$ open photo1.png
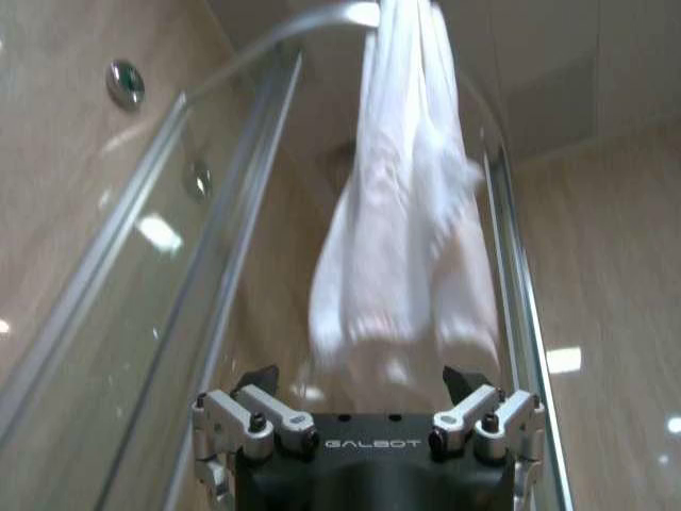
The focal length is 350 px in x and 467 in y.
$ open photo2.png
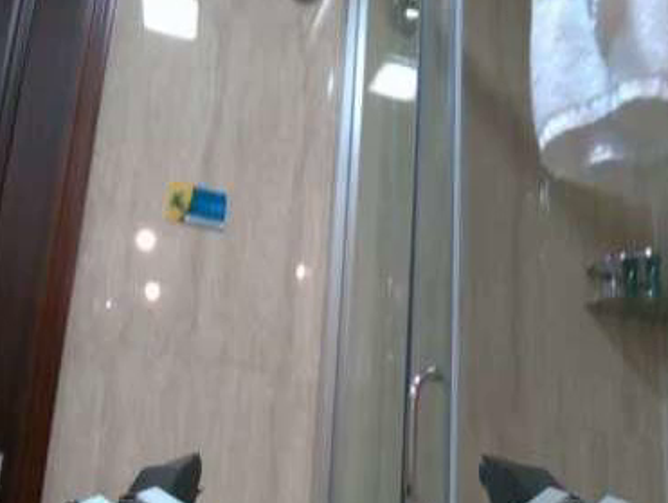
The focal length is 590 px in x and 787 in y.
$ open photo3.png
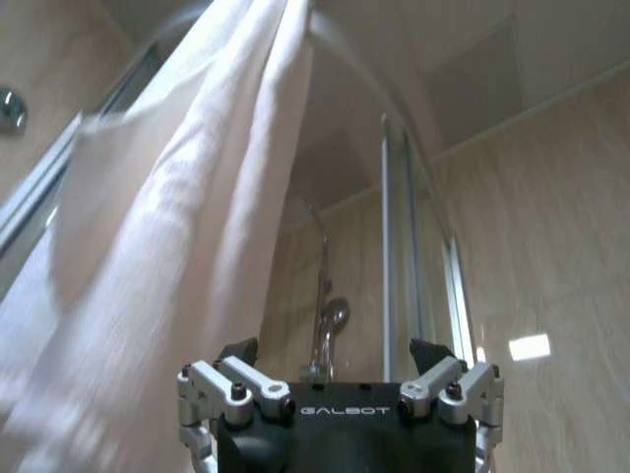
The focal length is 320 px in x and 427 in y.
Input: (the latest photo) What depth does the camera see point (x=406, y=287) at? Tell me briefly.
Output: Around 548 mm.
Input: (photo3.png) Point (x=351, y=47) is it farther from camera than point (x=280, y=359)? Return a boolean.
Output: False
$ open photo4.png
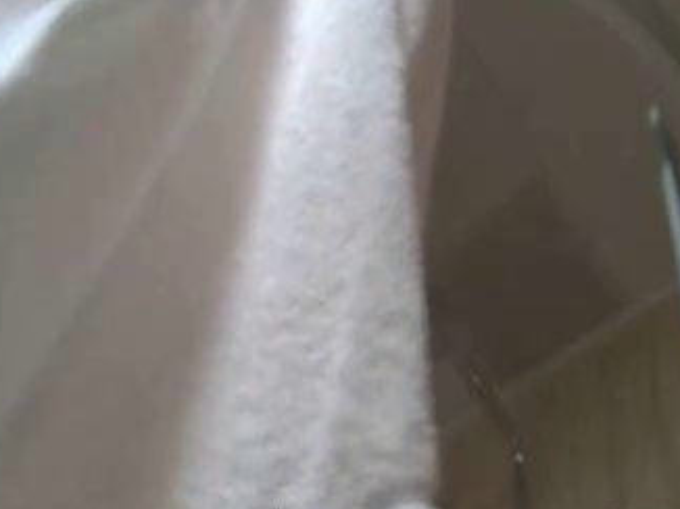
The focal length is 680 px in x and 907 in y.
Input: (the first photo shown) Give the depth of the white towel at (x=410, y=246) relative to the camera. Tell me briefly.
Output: 386 mm, roughly.
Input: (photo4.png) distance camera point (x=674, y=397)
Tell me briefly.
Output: 975 mm.
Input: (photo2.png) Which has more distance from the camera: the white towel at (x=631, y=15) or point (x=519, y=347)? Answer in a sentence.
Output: Point (x=519, y=347) sits farther back.
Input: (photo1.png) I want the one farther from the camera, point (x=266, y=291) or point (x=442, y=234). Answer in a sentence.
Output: That would be point (x=266, y=291).
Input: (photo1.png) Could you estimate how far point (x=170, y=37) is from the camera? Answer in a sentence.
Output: It's roughly 1056 mm from the lens.
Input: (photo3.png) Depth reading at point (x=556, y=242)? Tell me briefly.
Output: 824 mm or so.
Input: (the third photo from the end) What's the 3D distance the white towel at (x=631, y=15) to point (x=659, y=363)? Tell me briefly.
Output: Approximately 1129 mm.
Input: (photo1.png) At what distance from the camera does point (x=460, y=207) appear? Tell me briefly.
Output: Roughly 337 mm.
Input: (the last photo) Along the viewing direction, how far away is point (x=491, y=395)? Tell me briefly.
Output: Somewhere near 1237 mm.
